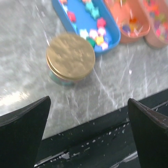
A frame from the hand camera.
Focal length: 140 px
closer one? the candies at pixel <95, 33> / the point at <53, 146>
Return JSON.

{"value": "point at <53, 146>"}

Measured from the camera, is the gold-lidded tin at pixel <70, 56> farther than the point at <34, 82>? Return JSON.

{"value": false}

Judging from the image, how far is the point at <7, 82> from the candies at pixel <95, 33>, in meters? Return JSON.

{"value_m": 0.210}

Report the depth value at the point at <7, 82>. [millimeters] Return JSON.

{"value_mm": 260}

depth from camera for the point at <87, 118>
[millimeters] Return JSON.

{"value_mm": 282}

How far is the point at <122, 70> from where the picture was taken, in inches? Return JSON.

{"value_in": 13.1}

